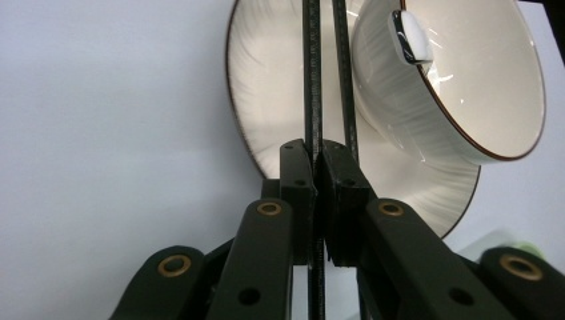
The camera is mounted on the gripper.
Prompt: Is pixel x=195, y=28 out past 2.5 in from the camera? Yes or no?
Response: yes

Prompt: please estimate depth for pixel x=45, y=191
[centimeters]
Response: 11.5 cm

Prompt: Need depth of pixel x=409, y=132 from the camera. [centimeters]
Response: 13.3 cm

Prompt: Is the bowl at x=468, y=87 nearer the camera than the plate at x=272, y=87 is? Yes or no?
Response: no

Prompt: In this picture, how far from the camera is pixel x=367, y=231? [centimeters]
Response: 7.3 cm

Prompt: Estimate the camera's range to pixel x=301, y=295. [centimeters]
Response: 14.7 cm

